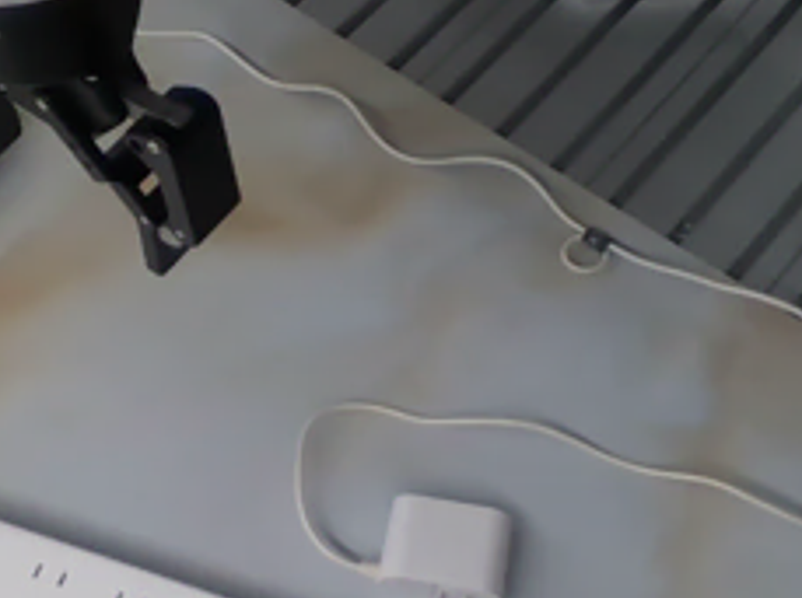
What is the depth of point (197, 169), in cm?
56.0
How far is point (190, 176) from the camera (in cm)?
55.8
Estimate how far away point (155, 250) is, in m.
0.613
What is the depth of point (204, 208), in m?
0.580
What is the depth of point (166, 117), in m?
0.539
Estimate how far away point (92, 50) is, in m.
0.531
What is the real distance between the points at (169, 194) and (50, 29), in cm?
7.5
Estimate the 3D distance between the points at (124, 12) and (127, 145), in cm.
6.0
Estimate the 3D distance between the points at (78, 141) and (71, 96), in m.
0.017
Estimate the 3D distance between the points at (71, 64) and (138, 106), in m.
0.029
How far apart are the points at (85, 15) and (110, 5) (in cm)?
1.1
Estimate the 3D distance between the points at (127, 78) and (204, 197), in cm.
5.3
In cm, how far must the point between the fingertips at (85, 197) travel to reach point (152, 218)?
7.1
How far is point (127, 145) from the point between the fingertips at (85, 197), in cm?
7.4
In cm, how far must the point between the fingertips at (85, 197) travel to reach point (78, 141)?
8.2
